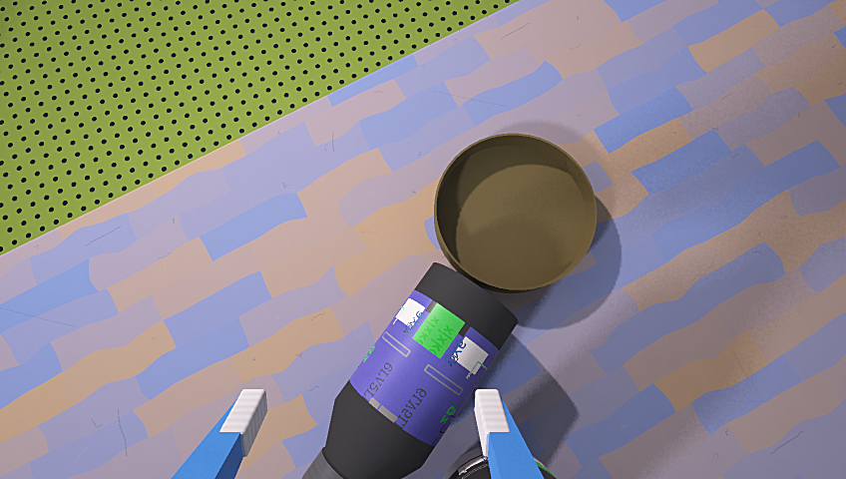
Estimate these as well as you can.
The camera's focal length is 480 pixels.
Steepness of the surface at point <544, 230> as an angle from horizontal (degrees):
0°
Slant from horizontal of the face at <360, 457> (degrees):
25°
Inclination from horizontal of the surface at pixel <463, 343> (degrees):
19°
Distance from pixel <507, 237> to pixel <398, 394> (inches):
4 inches
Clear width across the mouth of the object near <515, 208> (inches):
3 inches
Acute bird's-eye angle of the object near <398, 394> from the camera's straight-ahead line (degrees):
38°
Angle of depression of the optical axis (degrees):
78°
